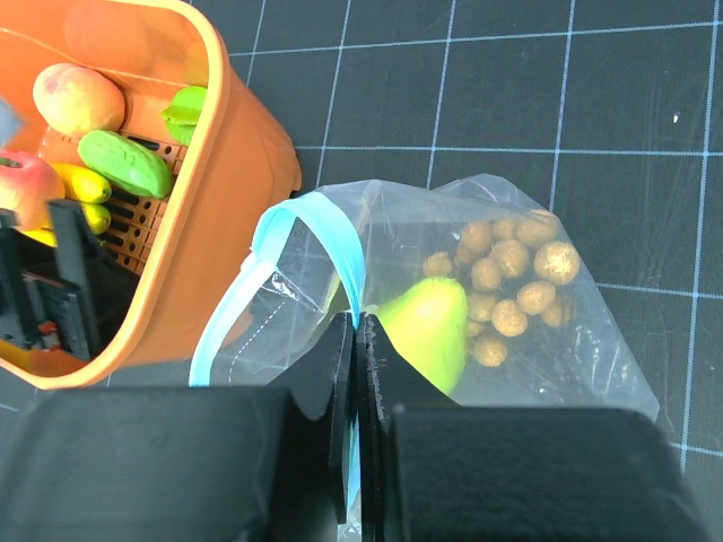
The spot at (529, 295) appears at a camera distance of 33.0 cm.
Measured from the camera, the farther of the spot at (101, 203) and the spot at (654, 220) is the spot at (101, 203).
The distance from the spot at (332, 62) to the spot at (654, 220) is 32.6 cm.
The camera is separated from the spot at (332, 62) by 44.5 cm.
